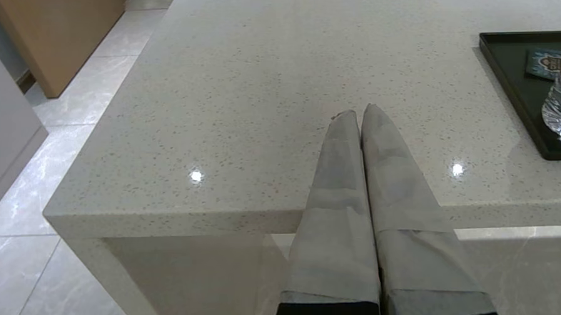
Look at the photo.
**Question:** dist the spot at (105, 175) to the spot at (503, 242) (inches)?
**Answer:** 48.5

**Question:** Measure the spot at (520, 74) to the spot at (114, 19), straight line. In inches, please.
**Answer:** 110.0

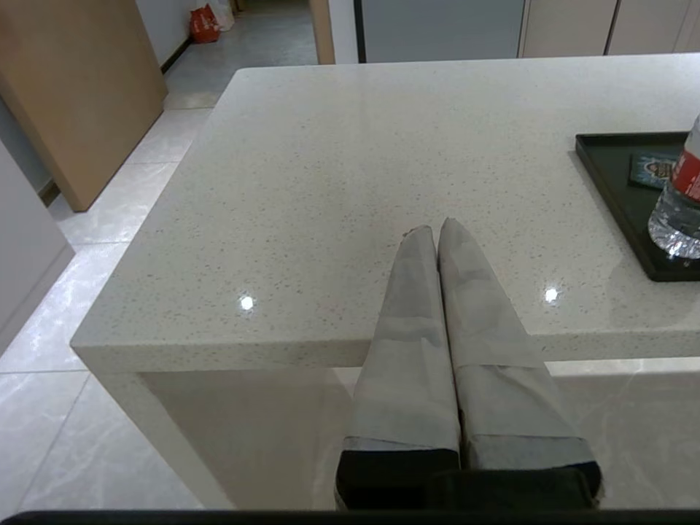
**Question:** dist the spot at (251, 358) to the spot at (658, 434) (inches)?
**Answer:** 46.3

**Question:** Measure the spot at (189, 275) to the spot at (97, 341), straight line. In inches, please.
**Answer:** 3.6

